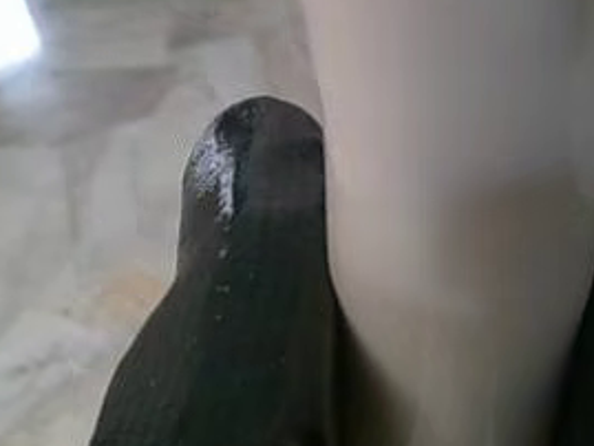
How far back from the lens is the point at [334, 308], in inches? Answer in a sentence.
From the viewpoint of this photo, the point at [334, 308] is 2.8 in away.
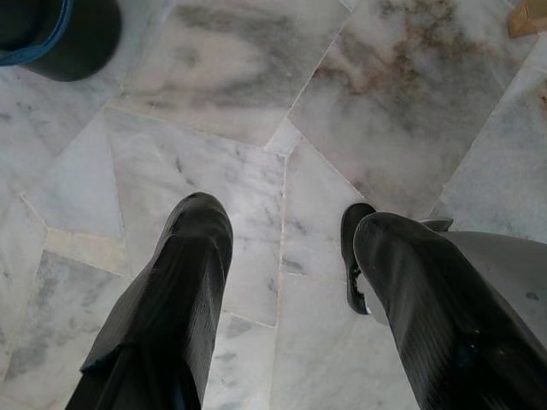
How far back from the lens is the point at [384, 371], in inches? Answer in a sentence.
From the viewpoint of this photo, the point at [384, 371] is 26.2 in away.
